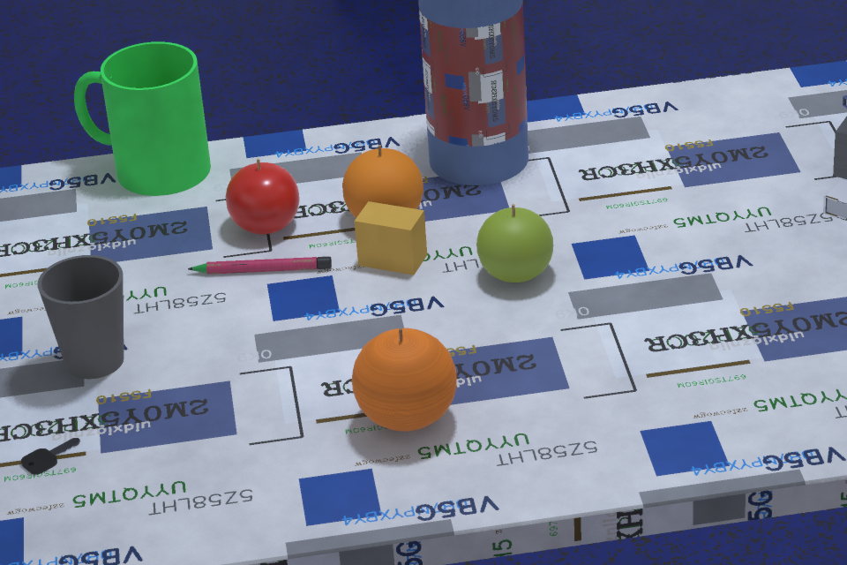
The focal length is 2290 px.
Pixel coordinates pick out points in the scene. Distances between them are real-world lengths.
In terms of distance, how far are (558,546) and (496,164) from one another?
45.0 cm

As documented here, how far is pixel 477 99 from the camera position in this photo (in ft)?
6.357

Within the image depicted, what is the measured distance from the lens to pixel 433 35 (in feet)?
6.295

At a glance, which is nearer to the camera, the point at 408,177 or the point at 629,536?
the point at 629,536

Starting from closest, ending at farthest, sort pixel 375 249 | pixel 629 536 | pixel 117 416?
pixel 629 536 → pixel 117 416 → pixel 375 249

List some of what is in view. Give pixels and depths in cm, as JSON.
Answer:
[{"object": "key", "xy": [46, 457], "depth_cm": 170.7}, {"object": "cup", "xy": [86, 312], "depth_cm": 174.3}]

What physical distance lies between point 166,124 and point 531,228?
1.142ft

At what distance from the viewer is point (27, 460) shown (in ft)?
5.595

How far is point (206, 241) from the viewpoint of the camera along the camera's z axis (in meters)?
1.940

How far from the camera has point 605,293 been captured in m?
1.843

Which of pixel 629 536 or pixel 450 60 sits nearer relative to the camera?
pixel 629 536

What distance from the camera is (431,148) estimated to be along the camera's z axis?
199.7cm

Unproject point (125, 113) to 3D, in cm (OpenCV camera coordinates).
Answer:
(-25.6, -14.5, 196.2)

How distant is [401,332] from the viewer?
1679mm

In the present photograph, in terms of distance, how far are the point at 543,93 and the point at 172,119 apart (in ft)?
5.394

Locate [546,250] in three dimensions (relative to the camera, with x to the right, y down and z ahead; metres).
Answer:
(0.099, -0.026, 1.838)

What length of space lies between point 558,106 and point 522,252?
30.0 cm

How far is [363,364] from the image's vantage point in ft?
5.526
